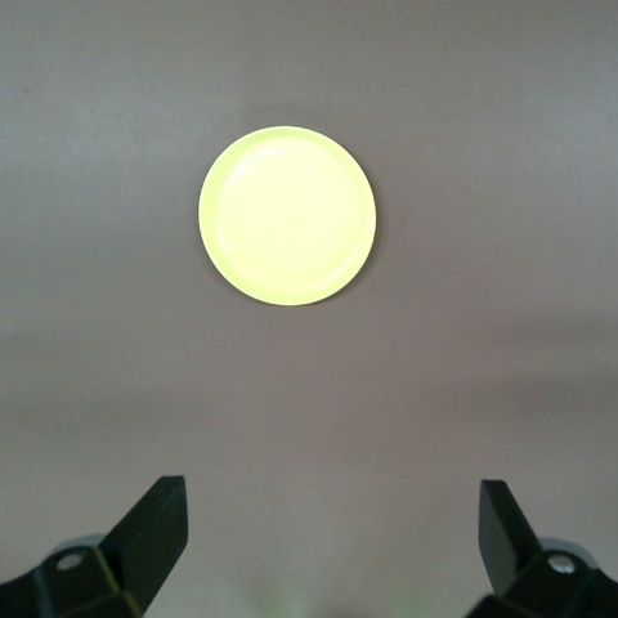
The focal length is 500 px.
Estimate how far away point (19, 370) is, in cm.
56.8
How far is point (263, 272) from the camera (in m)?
0.55
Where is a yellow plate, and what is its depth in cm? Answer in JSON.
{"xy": [286, 200], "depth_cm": 53.2}
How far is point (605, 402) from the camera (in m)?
0.59
